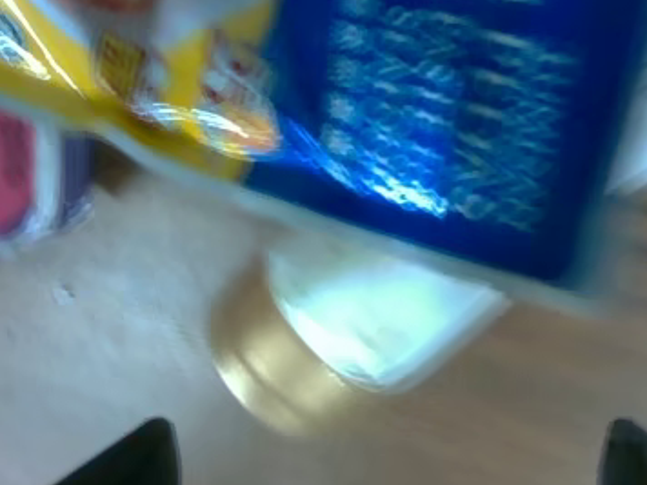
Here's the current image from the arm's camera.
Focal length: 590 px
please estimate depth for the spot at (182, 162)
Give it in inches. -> 5.0
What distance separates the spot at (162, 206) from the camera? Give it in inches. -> 7.9
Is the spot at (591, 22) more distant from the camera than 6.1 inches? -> no
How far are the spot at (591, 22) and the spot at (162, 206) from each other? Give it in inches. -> 5.9
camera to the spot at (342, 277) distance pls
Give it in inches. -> 4.7
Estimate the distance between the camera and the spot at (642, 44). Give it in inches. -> 3.3
